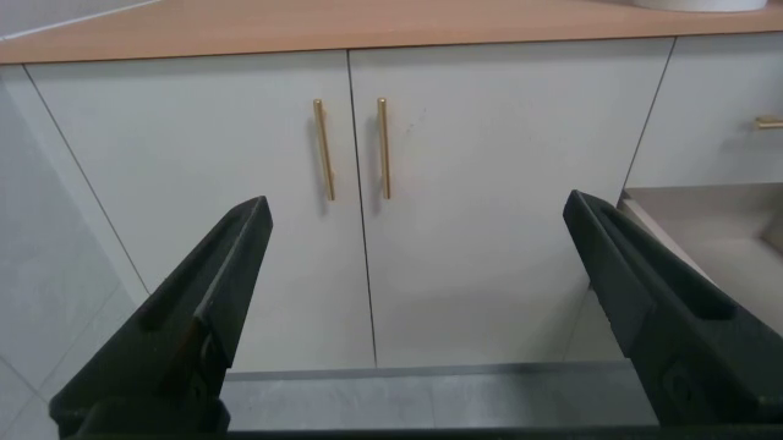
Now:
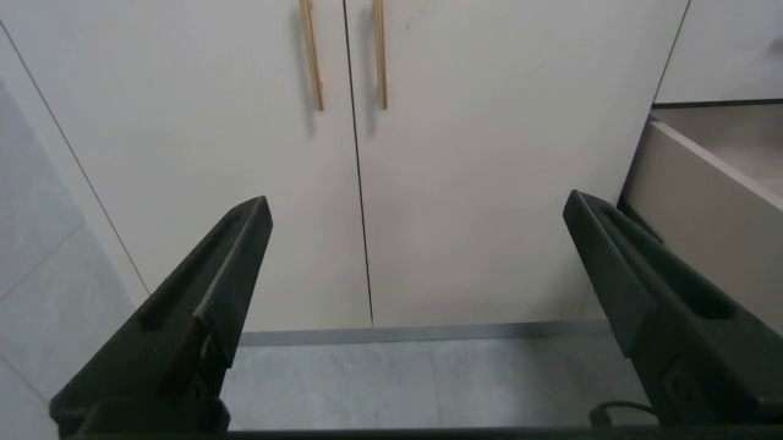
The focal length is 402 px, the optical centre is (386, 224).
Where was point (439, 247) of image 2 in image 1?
[437, 302]
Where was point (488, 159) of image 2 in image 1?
[480, 232]
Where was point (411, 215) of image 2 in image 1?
[411, 277]
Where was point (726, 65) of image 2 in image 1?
[687, 158]
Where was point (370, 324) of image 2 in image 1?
[373, 365]
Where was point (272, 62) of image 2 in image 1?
[289, 159]
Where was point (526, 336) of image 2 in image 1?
[518, 372]
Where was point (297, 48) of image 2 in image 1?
[312, 147]
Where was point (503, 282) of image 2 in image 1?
[495, 330]
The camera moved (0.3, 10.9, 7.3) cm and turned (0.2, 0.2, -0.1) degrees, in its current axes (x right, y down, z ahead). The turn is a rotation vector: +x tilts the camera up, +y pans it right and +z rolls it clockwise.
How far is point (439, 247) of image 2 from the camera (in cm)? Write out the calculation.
Match in image 1: (437, 302)
Lens distortion: small
Without the rotation = (437, 302) rotated by (-0.2, -0.2, 0.1) degrees = (435, 304)
Shift in y = 304 - 247 = 57 px
Pixels from centre = 304 - 224 = 80 px
Depth = (focal length * move down - pixels from centre * move ahead) / shift = (402 * 10.9 - 80 * 7.3) / 57 = (4381.8 - 584) / 57 = 3797.8 / 57 = 66.6 cm
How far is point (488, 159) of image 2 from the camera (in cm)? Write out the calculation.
Match in image 1: (480, 232)
Lens distortion: small
Without the rotation = (480, 232) rotated by (-0.2, -0.2, 0.1) degrees = (479, 234)
Shift in y = 234 - 159 = 75 px
Pixels from centre = 234 - 224 = 10 px
Depth = (focal length * move down - pixels from centre * move ahead) / shift = (402 * 10.9 - 10 * 7.3) / 75 = (4381.8 - 73) / 75 = 4308.8 / 75 = 57.5 cm
